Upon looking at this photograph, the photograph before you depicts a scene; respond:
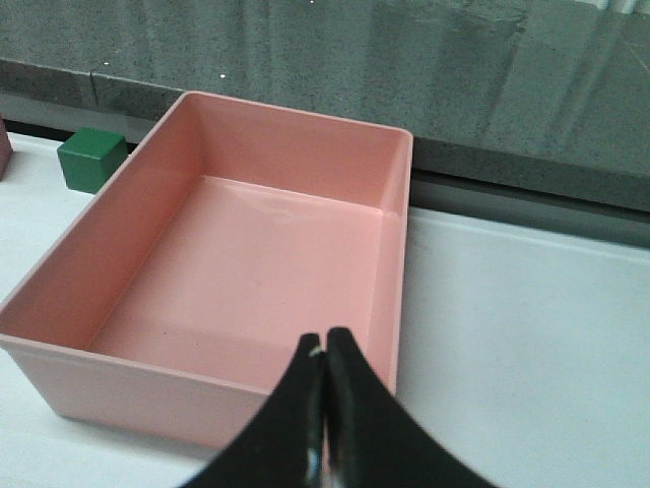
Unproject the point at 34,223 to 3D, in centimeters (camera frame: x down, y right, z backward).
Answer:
(-0.9, -28.0, -49.1)

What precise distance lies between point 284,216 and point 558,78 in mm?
431

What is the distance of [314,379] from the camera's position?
9.0cm

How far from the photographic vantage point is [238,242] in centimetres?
50.4

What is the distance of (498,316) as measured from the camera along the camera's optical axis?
478mm

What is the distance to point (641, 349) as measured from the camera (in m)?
0.473

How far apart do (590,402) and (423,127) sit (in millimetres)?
303

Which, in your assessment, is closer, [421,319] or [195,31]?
[421,319]

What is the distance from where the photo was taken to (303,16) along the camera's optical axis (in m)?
0.741

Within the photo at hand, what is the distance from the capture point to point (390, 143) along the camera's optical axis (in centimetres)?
51.8

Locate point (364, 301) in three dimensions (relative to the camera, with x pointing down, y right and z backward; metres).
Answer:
(0.065, 0.040, -0.468)

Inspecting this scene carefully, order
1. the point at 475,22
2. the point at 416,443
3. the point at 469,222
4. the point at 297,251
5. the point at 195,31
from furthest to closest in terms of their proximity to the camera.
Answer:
the point at 475,22
the point at 195,31
the point at 469,222
the point at 297,251
the point at 416,443

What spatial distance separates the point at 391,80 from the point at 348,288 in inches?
11.17

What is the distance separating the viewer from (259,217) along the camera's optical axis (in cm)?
53.7

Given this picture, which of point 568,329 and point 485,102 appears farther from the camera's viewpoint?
point 485,102

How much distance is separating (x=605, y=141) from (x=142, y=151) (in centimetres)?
49.2

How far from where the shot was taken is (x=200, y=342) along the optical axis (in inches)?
16.23

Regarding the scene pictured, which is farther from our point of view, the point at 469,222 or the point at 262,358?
the point at 469,222

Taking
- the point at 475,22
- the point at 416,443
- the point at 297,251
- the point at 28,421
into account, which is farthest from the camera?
the point at 475,22

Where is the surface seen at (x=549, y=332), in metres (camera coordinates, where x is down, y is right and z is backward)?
(0.094, 0.213, -0.472)

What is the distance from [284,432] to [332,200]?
1.657 ft

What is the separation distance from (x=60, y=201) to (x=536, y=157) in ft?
1.616

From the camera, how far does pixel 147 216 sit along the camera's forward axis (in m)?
0.465
